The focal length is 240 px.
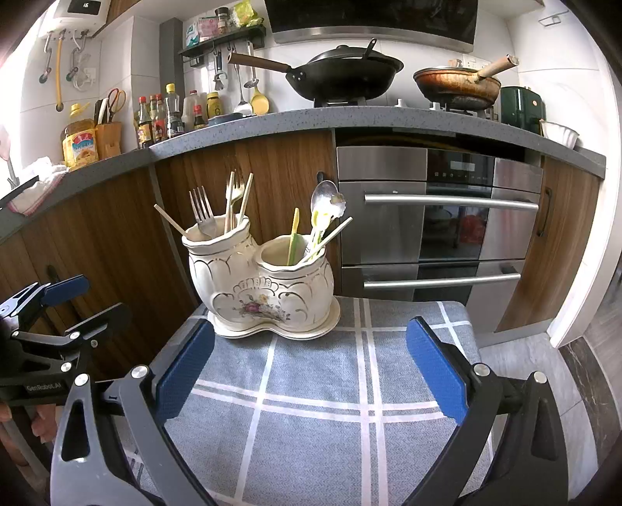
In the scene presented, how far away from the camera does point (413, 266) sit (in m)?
0.574

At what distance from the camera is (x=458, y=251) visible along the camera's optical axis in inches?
21.30

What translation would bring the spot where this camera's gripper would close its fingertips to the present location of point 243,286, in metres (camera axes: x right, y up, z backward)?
(-0.074, 0.002, -0.130)

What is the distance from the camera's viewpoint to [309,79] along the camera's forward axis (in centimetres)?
54.4

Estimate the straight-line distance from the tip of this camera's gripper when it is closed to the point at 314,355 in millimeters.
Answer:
175

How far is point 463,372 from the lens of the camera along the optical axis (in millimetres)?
63

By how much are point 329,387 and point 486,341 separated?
828 mm

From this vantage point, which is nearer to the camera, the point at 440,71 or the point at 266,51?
the point at 440,71

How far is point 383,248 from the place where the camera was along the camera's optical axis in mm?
564

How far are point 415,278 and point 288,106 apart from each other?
0.856m

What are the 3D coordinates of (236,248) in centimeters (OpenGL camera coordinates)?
(-7.7, 0.8, -25.2)

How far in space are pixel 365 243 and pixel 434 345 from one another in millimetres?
492

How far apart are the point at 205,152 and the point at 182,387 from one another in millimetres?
544

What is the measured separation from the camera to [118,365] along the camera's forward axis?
375 millimetres

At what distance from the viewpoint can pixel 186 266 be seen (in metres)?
0.668

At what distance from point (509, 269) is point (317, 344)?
651 millimetres

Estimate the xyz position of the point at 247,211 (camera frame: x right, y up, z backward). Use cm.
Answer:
(-14.5, 10.6, -55.5)

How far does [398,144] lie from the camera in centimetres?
45.3

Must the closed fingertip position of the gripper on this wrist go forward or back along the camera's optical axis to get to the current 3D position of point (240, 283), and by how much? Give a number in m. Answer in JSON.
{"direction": "forward", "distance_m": 0.128}

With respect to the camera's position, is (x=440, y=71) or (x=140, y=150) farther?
(x=440, y=71)

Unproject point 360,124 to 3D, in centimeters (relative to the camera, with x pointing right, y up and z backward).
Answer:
(10.0, 25.2, -40.5)

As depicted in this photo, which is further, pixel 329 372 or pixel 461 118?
pixel 461 118

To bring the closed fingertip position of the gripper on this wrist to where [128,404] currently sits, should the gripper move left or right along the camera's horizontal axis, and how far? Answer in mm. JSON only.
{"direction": "left", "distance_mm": 56}

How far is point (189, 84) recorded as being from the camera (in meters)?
0.845

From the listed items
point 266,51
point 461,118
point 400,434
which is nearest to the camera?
point 400,434

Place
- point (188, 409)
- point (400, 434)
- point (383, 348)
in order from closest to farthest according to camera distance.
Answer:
point (400, 434)
point (188, 409)
point (383, 348)

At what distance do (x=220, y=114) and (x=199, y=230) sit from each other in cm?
89.3
